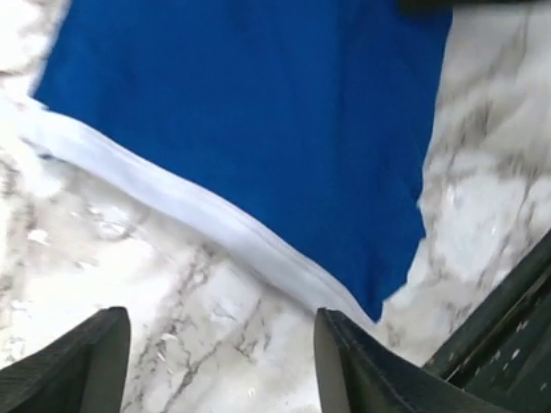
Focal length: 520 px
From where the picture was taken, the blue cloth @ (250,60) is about 24 centimetres away.
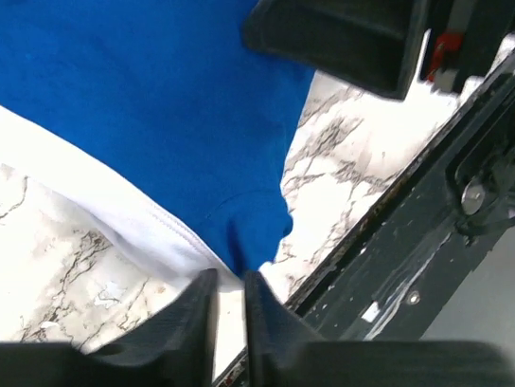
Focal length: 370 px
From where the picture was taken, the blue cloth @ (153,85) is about 16 centimetres away.
